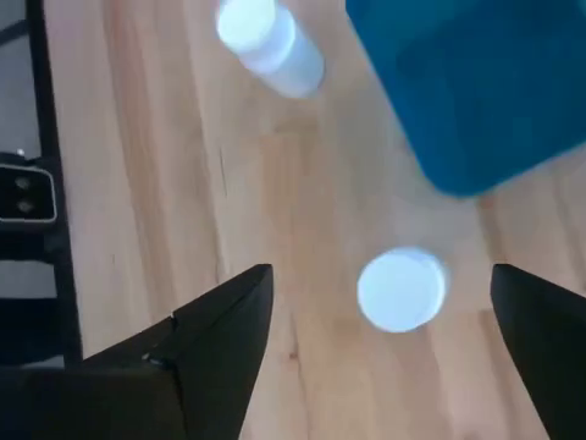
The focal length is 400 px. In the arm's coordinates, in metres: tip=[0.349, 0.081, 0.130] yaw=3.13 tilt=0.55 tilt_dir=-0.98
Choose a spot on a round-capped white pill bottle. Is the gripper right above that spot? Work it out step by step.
Round-capped white pill bottle: pixel (402, 290)
Going straight down, the gripper lands at: (431, 272)
Gap right in the image ≈ -0.013 m
Gap up in the image ≈ -0.008 m
Image right, in the arm's axes = (cos(yaw), sin(yaw)) = (cos(3.13), sin(3.13)) = (-1.000, 0.012)
Image up, in the arm's axes = (-sin(yaw), cos(yaw)) = (-0.012, -1.000)
Move = gap right × image right + gap up × image up = -0.013 × (-1.000, 0.012) + (-0.008) × (-0.012, -1.000) = (0.013, 0.008) m
Target = tip + move = (0.349, 0.081) + (0.013, 0.008) = (0.362, 0.089) m
Distance to move = √(0.013² + 0.008²) = 0.015 m
Lined up (within 0.02 m)? 0.015 < 0.02, so yes
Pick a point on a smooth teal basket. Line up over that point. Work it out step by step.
Smooth teal basket: pixel (540, 91)
Going straight down, the gripper lands at: (431, 272)
Gap right in the image ≈ 0.056 m
Gap up in the image ≈ 0.103 m
Image right, in the arm's axes = (cos(yaw), sin(yaw)) = (cos(3.13), sin(3.13)) = (-1.000, 0.012)
Image up, in the arm's axes = (-sin(yaw), cos(yaw)) = (-0.012, -1.000)
Move = gap right × image right + gap up × image up = 0.056 × (-1.000, 0.012) + 0.103 × (-0.012, -1.000) = (-0.057, -0.102) m
Target = tip + move = (0.349, 0.081) + (-0.057, -0.102) = (0.292, -0.021) m
Distance to move = √((-0.057)² + (-0.102)²) = 0.117 m
Lined up before the move (within 0.02 m)? 0.117 ≥ 0.02, so no
